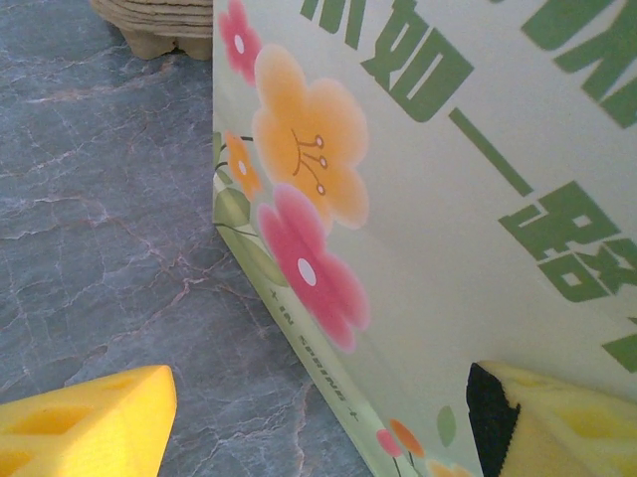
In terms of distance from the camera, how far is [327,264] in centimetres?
13.9

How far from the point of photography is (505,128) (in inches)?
2.62

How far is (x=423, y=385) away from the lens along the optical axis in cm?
12.1

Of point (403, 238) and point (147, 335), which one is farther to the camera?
point (147, 335)

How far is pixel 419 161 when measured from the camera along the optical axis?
0.278 ft

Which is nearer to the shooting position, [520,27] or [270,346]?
[520,27]

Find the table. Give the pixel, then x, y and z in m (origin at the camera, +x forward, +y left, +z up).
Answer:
(101, 199), at (0.244, 0.133, 0.025)

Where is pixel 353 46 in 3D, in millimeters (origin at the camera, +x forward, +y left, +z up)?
(88, -9, 44)

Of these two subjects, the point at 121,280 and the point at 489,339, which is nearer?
the point at 489,339

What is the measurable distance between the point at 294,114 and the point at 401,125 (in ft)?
0.14

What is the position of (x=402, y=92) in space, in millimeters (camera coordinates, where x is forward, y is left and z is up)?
(82, -19, 31)

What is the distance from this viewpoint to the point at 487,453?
0.08m

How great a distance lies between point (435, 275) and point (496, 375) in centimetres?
2.6

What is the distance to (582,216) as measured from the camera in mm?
62

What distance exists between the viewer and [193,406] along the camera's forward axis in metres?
0.21

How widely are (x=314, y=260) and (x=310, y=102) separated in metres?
0.06

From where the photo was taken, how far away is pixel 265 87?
4.96 inches
